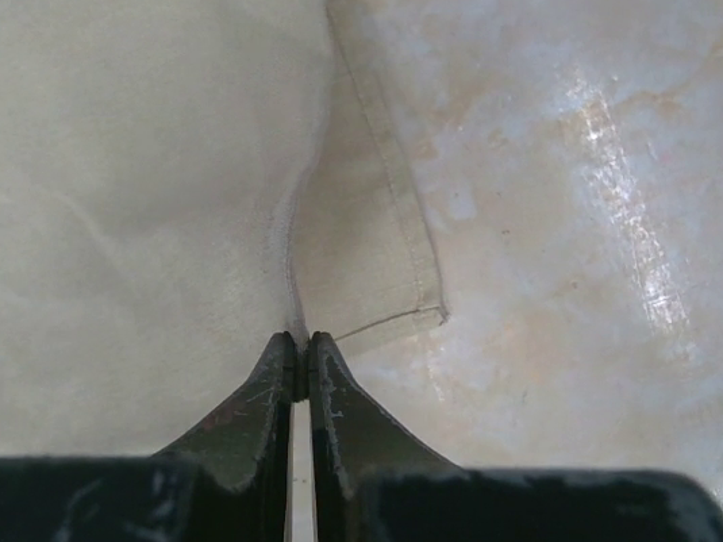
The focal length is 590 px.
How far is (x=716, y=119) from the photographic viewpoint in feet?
0.755

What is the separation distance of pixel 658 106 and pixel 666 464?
15.7 cm

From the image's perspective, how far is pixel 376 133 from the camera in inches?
9.91

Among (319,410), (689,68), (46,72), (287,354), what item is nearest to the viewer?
(319,410)

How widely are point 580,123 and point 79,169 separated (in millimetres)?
224

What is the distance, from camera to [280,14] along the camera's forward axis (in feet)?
0.792

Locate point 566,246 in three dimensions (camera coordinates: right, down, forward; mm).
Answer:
(86, -10, 252)

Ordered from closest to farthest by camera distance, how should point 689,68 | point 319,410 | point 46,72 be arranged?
point 319,410
point 689,68
point 46,72

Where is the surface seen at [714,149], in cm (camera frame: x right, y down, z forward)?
(13.6, -4.7, 23.3)

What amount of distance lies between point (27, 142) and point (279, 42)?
13.4 cm

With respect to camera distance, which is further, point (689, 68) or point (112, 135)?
point (112, 135)

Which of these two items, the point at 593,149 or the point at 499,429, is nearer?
the point at 593,149

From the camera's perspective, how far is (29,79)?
26.1 centimetres

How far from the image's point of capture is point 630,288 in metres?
0.252

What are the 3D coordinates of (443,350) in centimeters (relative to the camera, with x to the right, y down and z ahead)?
(3.7, 3.7, 27.3)

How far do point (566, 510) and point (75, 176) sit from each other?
286 millimetres

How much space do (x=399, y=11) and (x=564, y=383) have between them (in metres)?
0.176

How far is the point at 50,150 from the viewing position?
269mm

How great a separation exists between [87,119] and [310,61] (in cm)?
10.8

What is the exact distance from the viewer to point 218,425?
86 millimetres

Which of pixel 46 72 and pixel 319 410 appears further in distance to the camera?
pixel 46 72

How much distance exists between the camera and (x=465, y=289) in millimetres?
264

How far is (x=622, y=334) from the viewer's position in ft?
0.848
